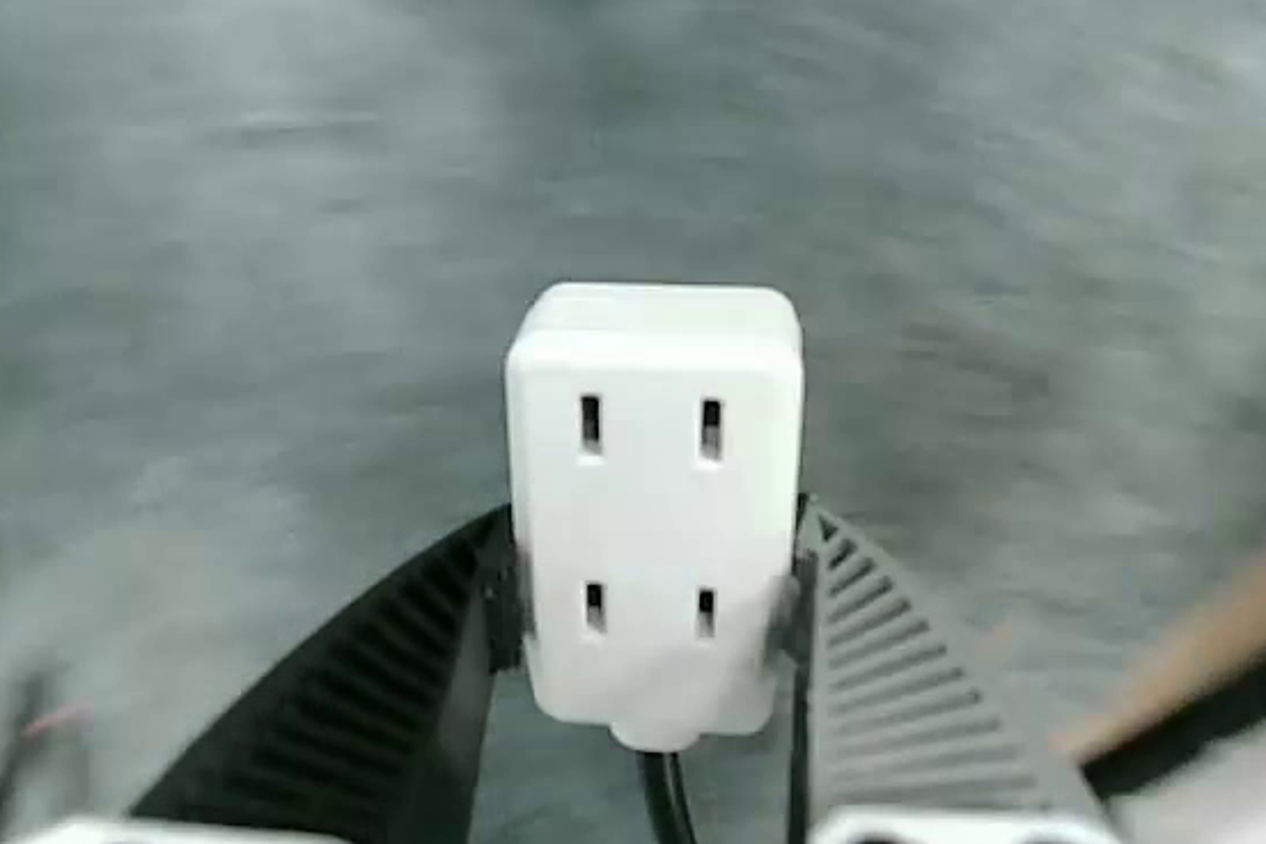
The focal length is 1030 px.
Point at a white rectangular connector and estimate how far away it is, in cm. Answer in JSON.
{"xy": [650, 395], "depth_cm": 10.5}
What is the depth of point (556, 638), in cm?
12.2
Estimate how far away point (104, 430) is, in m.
0.16
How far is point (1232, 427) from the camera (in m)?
0.13
